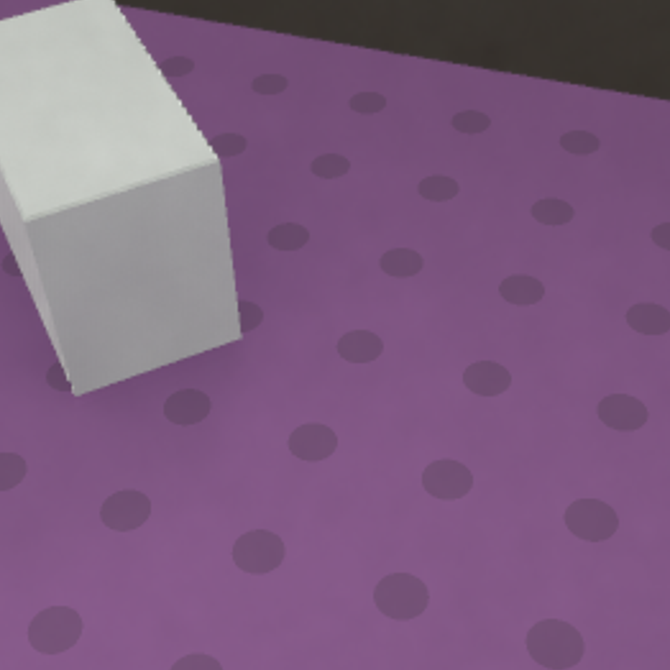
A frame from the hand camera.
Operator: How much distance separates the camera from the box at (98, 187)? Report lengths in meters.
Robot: 0.290 meters
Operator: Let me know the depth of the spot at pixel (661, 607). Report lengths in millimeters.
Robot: 278 millimeters
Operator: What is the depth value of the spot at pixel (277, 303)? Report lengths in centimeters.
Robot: 35.4 centimeters
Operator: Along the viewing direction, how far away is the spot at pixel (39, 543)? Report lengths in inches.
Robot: 11.6 inches
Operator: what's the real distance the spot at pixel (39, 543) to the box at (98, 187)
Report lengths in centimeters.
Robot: 9.2 centimeters
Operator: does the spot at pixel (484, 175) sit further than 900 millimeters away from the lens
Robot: no
